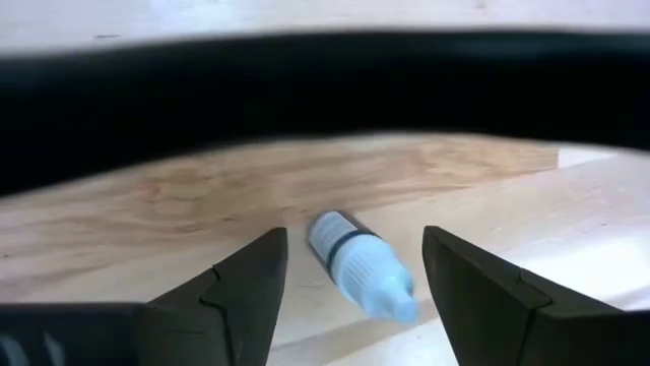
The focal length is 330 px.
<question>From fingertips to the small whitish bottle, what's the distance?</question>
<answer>0.032m</answer>
